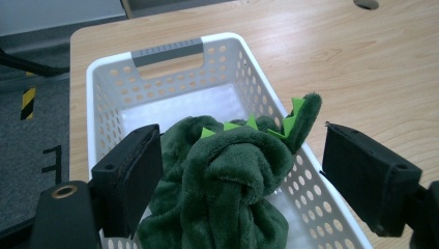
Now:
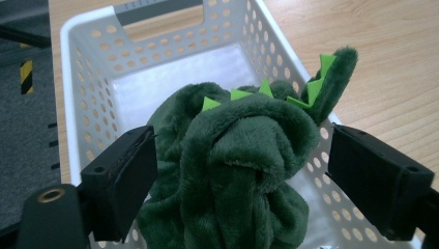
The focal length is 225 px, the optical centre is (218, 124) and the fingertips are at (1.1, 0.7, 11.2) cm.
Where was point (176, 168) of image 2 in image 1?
[176, 187]
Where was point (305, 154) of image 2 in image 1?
[281, 174]
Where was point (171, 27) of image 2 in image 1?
[175, 68]
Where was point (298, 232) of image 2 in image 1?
[278, 244]
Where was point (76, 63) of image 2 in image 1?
[96, 96]
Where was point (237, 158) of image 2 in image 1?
[226, 174]
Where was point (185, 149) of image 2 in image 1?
[187, 167]
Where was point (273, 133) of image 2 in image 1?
[255, 156]
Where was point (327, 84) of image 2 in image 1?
[299, 120]
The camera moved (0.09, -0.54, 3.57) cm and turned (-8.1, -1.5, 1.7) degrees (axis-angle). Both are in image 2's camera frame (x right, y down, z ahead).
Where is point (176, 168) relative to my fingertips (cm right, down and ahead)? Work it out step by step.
Match in image 1: (176, 187)
Lens distortion: small
Corrected for the turn = (176, 187) rotated by (8.1, 1.5, -1.7) degrees = (185, 155)
Disparity in y = 155 − 168 = -13 px
Pixels from centre = 155 − 124 = 31 px
Depth = (focal length × move down − pixels from centre × move ahead) ÷ disparity = (225 × (-0.54) − 31 × 3.57) ÷ (-13) = (-121.5 − 110.67) ÷ (-13) = -232.17 ÷ (-13) = 17.9 cm
Right of the camera = (x − centre x) × depth ÷ focal length = (176 − 218) × 17.9 ÷ 225 = -3.3 cm
Down from the camera = (y − centre y) × depth ÷ focal length = (168 − 124) × 17.9 ÷ 225 = 3.5 cm
Offset = (right, down, depth) − fingertips = (-3.3, 3.5, 17.9) − (1.1, 0.7, 11.2) = (-4.4, 2.8, 6.7) cm
Between the fingers? no
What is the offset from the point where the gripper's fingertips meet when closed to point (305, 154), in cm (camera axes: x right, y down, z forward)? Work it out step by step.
Match in image 1: (281, 174)
Lens distortion: small
Corrected for the turn = (281, 174) rotated by (8.1, 1.5, -1.7) degrees = (287, 140)
Disparity in x = 287 − 305 = -18 px
Pixels from centre = 287 − 218 = 69 px
Depth = (focal length × move right − pixels from centre × move ahead) ÷ disparity = (225 × 0.09 − 69 × 3.57) ÷ (-18) = (20.25 − 246.33) ÷ (-18) = -226.08 ÷ (-18) = 12.6 cm
Right of the camera = (x − centre x) × depth ÷ focal length = (305 − 218) × 12.6 ÷ 225 = 4.9 cm
Down from the camera = (y − centre y) × depth ÷ focal length = (154 − 124) × 12.6 ÷ 225 = 1.7 cm
Offset = (right, down, depth) − fingertips = (4.9, 1.7, 12.6) − (1.1, 0.7, 11.2) = (3.8, 1.0, 1.4) cm
Between the fingers? maybe
